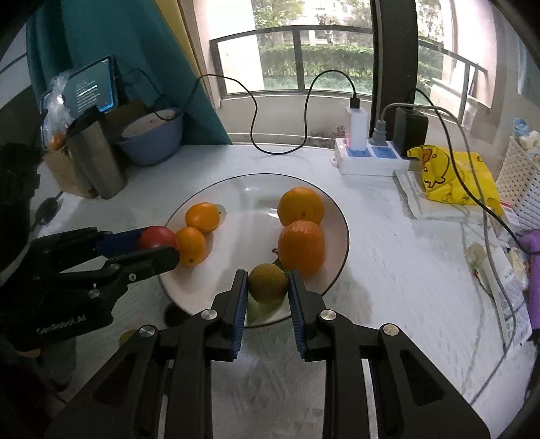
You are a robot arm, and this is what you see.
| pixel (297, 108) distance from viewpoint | 1579mm |
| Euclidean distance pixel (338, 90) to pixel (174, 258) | 1861mm |
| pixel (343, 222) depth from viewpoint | 175mm |
